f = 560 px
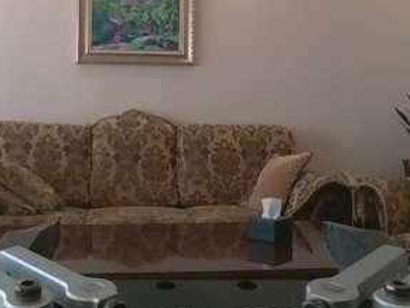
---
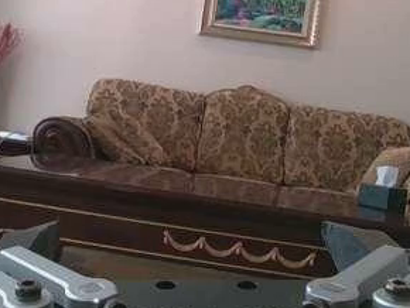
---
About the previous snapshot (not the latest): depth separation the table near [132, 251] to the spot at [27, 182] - 1.01 meters
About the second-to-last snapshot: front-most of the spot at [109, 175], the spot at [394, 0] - The spot at [109, 175]
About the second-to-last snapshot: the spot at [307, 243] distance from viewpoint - 2.08 meters
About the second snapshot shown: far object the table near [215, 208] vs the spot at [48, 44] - The spot at [48, 44]
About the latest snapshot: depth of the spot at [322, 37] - 3.76 meters
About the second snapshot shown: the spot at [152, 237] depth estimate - 1.69 meters
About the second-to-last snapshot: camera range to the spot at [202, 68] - 3.78 meters
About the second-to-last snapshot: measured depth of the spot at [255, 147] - 3.52 meters
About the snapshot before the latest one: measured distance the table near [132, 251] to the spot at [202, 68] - 2.09 meters
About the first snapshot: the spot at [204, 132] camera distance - 3.52 meters
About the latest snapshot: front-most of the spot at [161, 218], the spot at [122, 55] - The spot at [161, 218]
